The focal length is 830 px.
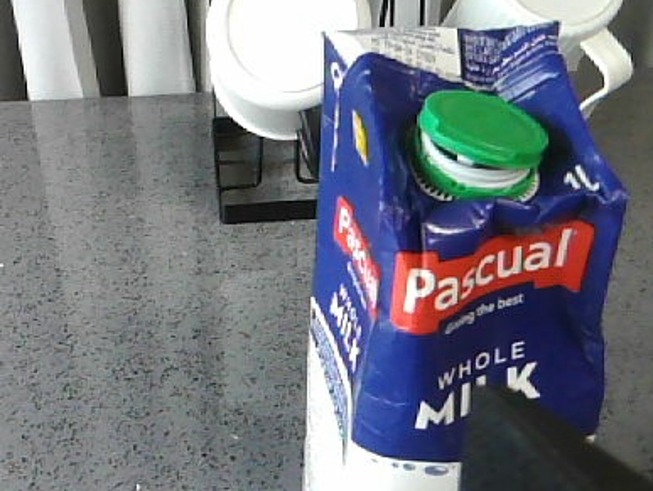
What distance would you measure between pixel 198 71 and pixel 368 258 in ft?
1.668

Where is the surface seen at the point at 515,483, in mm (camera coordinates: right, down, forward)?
(21, 27, 96)

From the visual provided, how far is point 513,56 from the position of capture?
23.1 cm

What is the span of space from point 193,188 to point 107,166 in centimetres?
7.3

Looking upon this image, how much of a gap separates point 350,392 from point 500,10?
27.8 centimetres

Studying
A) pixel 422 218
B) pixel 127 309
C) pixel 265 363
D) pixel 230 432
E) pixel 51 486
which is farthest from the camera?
pixel 127 309

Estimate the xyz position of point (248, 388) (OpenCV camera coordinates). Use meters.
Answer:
(-0.037, 0.069, 0.396)

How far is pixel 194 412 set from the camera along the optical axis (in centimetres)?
38.2

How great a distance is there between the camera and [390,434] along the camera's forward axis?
0.712 feet

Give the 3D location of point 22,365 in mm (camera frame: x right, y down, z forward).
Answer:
(-152, 60, 405)

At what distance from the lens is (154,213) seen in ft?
1.724

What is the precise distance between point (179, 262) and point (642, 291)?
0.257 meters

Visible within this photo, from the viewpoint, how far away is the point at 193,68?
68.0 centimetres

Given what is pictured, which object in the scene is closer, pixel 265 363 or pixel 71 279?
pixel 265 363

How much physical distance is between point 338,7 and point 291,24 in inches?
1.00

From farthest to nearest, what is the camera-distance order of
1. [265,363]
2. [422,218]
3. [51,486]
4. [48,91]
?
[48,91] → [265,363] → [51,486] → [422,218]

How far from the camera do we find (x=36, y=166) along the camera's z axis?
0.575 m

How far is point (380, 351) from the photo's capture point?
20.5 centimetres

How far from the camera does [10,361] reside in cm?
40.7

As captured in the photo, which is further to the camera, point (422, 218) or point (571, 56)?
point (571, 56)

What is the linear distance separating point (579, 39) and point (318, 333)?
0.836 feet

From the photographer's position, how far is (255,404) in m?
0.388

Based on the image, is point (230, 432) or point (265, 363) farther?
point (265, 363)
